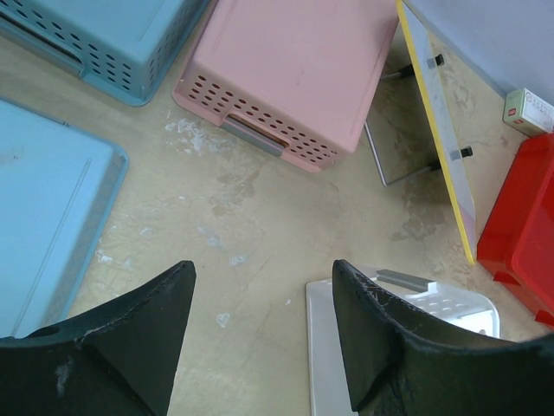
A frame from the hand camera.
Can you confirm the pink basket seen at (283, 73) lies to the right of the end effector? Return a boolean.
True
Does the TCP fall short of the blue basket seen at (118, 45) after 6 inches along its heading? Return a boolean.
True
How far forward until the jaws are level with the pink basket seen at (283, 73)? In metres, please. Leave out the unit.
0.245
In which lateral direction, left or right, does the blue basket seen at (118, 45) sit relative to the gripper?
left
